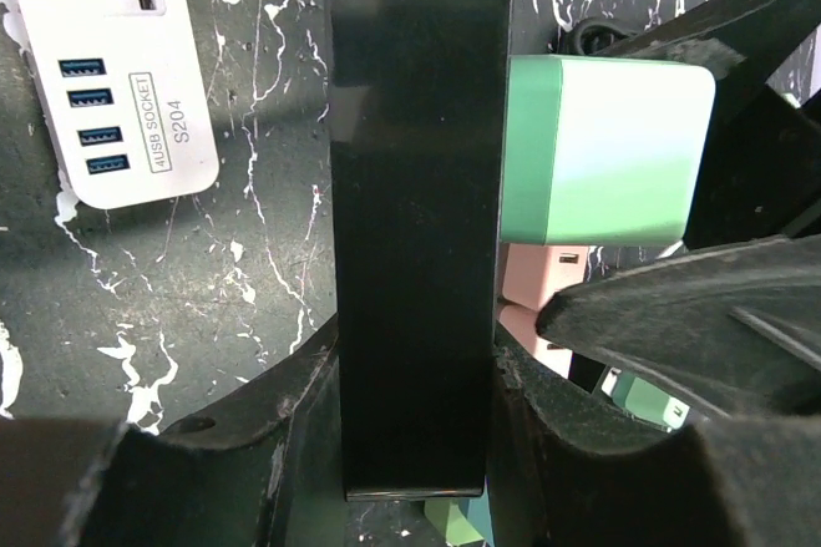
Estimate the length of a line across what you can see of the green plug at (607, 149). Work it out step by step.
Physical size ≈ 3.9 cm
Opposite edges: (602, 244), (612, 59)
Size in the image = sqrt((612 - 602)^2 + (244 - 59)^2) = 185 px
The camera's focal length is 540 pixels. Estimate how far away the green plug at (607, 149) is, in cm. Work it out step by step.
Depth = focal length * physical size / size in the image = 540 * 3.9 / 185 = 11.4 cm
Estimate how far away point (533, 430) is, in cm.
8.1
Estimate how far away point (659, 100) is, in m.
0.110
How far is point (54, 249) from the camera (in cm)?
20.1
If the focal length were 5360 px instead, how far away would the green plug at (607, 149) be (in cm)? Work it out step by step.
Depth = focal length * physical size / size in the image = 5360 * 3.9 / 185 = 113.0 cm
